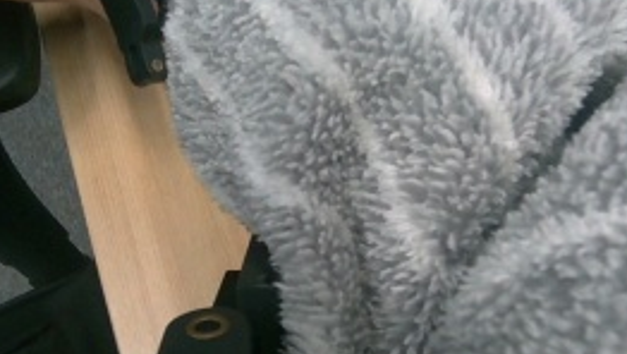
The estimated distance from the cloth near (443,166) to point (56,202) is one hundred five centimetres.
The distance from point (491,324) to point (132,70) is twenty-one centimetres.
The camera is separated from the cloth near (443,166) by seven centimetres.
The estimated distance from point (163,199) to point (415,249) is twenty-two centimetres.
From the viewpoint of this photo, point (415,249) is seven centimetres away.
